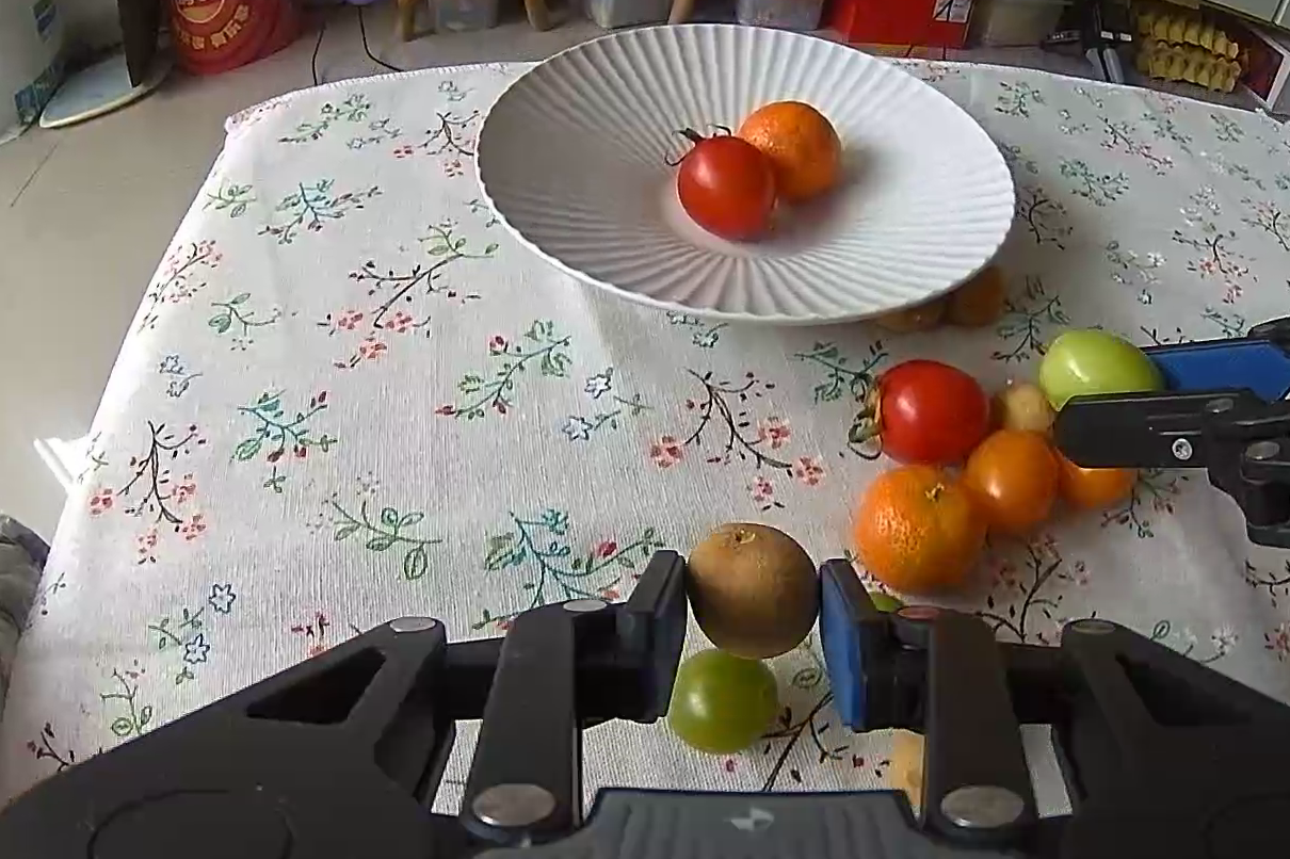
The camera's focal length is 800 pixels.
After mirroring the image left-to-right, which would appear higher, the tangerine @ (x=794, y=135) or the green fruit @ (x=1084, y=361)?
the tangerine

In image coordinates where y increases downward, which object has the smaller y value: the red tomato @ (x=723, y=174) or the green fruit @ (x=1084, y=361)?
the red tomato

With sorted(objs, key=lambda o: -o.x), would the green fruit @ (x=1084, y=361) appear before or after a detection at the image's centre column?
before

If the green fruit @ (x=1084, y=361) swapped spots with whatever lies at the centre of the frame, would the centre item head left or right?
right

